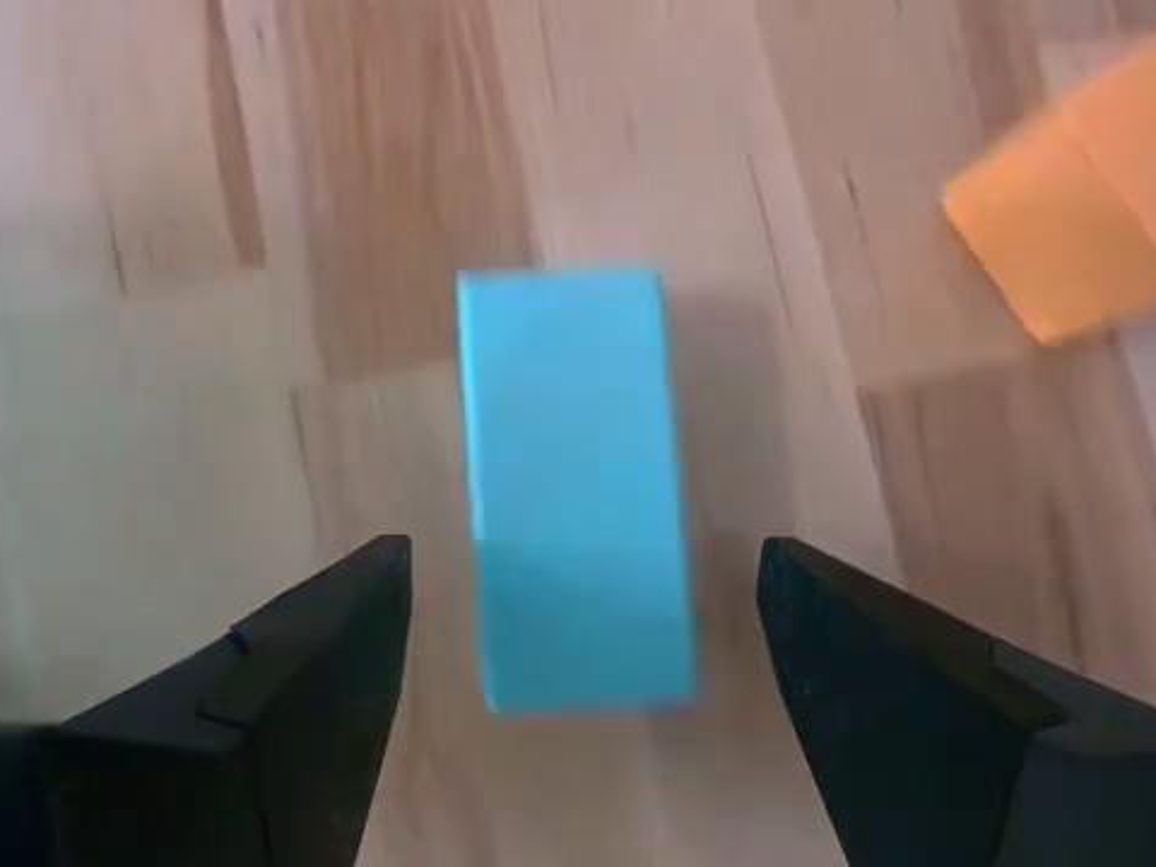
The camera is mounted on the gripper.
Checking: how far is the teal block near (562, 333) from the yellowish-orange block near (1118, 203)? Round it.
3 inches.
I need the width of the teal block near (562, 333). Round it.
1 inch.
Compute the depth of the yellowish-orange block near (1118, 203) in camera coordinates. Round it.
4 inches.
